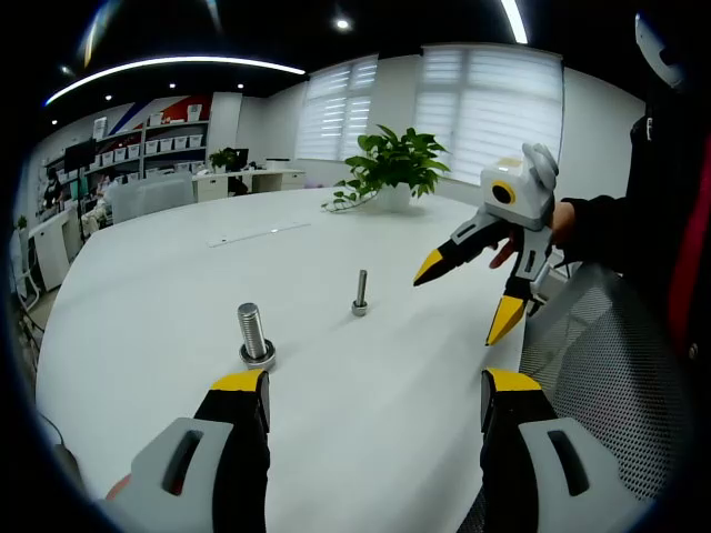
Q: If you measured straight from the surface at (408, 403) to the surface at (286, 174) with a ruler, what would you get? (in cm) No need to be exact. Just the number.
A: 285
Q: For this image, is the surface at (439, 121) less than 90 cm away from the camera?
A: No.
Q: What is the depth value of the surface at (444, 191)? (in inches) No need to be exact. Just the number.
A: 94
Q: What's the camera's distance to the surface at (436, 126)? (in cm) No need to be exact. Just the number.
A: 221
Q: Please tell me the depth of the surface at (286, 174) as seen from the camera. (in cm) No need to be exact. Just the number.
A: 252
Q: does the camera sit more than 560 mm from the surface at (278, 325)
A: No.
